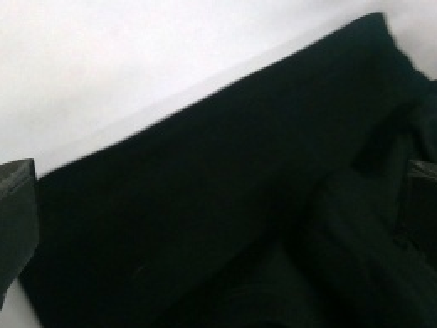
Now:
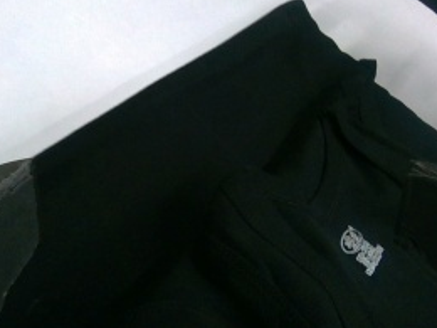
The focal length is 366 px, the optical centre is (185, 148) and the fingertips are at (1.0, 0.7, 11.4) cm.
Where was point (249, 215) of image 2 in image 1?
[349, 213]
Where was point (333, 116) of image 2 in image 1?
[416, 131]
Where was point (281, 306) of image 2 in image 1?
[377, 304]
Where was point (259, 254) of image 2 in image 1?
[359, 251]
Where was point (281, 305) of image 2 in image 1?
[377, 302]
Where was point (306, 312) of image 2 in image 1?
[403, 312]
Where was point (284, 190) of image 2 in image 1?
[380, 195]
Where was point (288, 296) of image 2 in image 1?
[385, 295]
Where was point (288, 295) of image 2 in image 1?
[385, 293]
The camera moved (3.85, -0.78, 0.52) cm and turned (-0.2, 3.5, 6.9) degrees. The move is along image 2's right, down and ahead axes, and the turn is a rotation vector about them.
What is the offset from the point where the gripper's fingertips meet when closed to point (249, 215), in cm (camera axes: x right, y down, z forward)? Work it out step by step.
Same point in image 1: (349, 213)
Lens distortion: small
Corrected for the turn = (349, 213) rotated by (0.2, -3.5, -6.9) degrees = (329, 192)
Parallax in x = 329 − 249 = 80 px
Pixels from centre = 329 − 185 = 144 px
Depth = (focal length × move right − pixels from centre × move ahead) / parallax = (366 × 3.85 − 144 × 0.52) / 80 = (1409.1 − 74.88) / 80 = 1334.22 / 80 = 16.7 cm
Right of the camera = (x − centre x) × depth / focal length = (249 − 185) × 16.7 / 366 = 2.9 cm
Down from the camera = (y − centre y) × depth / focal length = (215 − 148) × 16.7 / 366 = 3.1 cm
From the fingertips = (right, down, depth) − fingertips = (2.9, 3.1, 16.7) − (1.0, 0.7, 11.4) = (1.9, 2.4, 5.3) cm
Between the fingers? no
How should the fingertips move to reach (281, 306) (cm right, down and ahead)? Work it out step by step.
Same point in image 1: (377, 304)
Lens distortion: small
Corrected for the turn = (377, 304) rotated by (0.2, -3.5, -6.9) degrees = (366, 276)
Parallax in x = 366 − 281 = 85 px
Pixels from centre = 366 − 185 = 181 px
Depth = (focal length × move right − pixels from centre × move ahead) / parallax = (366 × 3.85 − 181 × 0.52) / 85 = (1409.1 − 94.12) / 85 = 1314.98 / 85 = 15.5 cm
Right of the camera = (x − centre x) × depth / focal length = (281 − 185) × 15.5 / 366 = 4.1 cm
Down from the camera = (y − centre y) × depth / focal length = (306 − 148) × 15.5 / 366 = 6.7 cm
From the fingertips = (right, down, depth) − fingertips = (4.1, 6.7, 15.5) − (1.0, 0.7, 11.4) = (3.1, 6.0, 4.1) cm
Between the fingers? no
